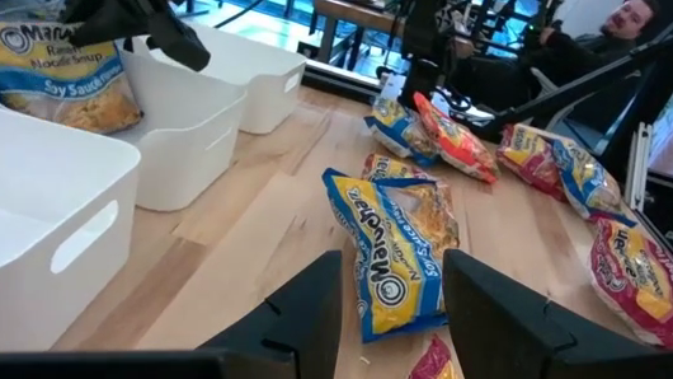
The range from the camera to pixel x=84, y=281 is 25 centimeters.
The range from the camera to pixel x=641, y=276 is 35 centimeters.
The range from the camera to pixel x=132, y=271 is 30 centimeters.
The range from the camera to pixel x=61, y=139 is 28 centimeters.
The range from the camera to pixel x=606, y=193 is 54 centimeters.
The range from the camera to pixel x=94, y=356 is 4 centimeters.
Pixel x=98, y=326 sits 25 centimeters from the camera.
